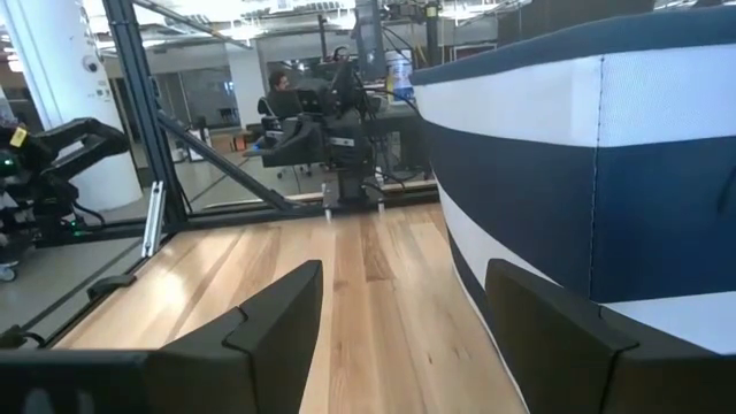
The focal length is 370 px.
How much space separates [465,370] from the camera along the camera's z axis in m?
0.33

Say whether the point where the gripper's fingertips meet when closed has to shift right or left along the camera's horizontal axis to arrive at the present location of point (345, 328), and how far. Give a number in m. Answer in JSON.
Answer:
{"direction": "left", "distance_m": 0.037}

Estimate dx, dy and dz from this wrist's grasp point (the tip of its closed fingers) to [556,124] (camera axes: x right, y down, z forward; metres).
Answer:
(0.061, -0.051, 0.034)

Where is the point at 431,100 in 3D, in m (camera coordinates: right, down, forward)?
(0.046, -0.080, 0.272)

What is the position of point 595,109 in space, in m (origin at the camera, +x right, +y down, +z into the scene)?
(0.076, -0.034, 0.125)

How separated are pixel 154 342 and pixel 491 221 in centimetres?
39.3

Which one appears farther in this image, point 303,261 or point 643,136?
point 303,261

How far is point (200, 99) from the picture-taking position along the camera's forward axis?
3727 millimetres

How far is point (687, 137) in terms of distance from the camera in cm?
12.5

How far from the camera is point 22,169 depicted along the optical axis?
643 mm

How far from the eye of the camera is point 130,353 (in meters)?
0.04

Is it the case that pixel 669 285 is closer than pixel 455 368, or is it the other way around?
pixel 669 285

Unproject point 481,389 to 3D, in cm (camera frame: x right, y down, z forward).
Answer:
(9.4, 15.1, 31.2)

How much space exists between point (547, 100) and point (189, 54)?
4193 millimetres

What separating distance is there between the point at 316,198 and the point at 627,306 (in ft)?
2.33

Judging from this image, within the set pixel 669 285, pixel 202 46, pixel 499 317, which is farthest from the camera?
pixel 202 46

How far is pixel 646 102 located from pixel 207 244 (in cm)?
68.4

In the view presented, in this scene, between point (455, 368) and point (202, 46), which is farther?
point (202, 46)

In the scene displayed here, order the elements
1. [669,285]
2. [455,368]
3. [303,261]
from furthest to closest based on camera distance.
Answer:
1. [303,261]
2. [455,368]
3. [669,285]

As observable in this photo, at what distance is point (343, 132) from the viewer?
0.58 m

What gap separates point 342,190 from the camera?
77.7 cm

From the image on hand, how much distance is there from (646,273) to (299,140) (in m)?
0.49

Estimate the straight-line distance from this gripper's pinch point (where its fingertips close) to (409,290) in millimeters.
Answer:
370

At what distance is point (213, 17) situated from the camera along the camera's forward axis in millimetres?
3508

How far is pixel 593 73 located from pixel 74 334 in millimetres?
571

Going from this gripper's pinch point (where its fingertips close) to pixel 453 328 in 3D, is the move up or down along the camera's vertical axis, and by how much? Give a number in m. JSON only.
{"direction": "down", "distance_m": 0.105}

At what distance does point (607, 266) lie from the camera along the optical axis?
145 mm
